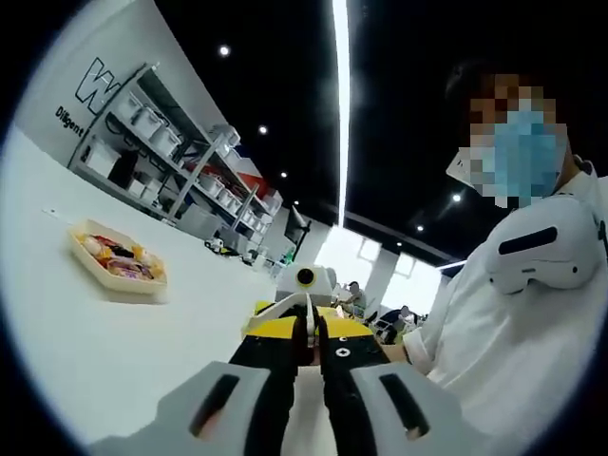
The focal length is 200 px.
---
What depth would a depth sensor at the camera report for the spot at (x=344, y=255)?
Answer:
About 5.14 m.
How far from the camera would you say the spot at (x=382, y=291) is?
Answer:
About 4.74 m.
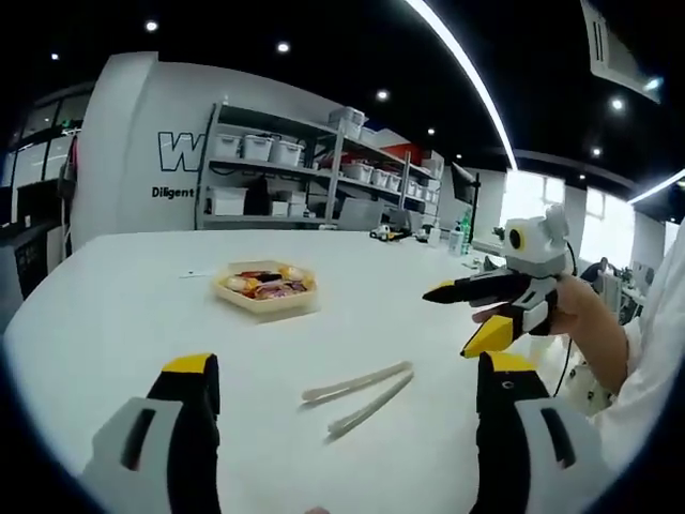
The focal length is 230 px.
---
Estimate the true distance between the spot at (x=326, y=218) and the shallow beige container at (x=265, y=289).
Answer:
About 2.20 m.
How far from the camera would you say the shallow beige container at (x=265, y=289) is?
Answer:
About 0.38 m.
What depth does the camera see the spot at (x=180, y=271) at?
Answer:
About 0.43 m.
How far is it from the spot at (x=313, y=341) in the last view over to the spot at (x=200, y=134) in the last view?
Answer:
About 2.70 m.
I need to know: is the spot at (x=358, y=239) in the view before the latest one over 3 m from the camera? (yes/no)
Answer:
Yes.
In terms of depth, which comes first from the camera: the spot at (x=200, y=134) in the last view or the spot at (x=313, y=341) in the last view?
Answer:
The spot at (x=313, y=341) in the last view.
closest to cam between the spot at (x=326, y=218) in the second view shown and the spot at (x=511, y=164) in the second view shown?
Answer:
The spot at (x=326, y=218) in the second view shown.
